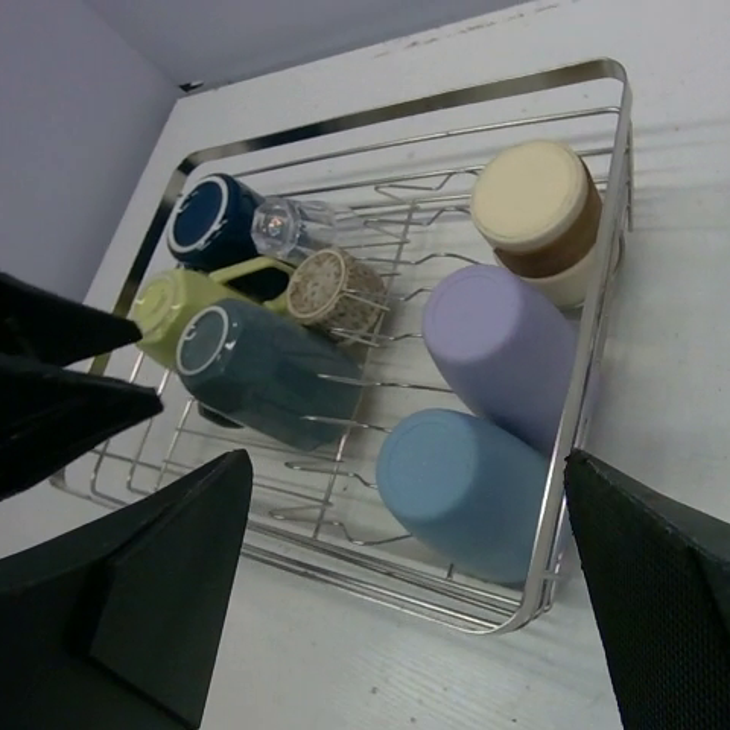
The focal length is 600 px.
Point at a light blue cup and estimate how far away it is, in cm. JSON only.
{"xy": [461, 482], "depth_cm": 24.5}
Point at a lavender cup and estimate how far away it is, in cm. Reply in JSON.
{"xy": [501, 345], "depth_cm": 26.5}
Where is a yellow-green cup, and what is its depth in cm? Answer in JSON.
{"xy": [174, 295], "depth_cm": 40.6}
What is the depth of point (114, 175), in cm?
83.2
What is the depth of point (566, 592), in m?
0.338
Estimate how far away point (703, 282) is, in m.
0.364
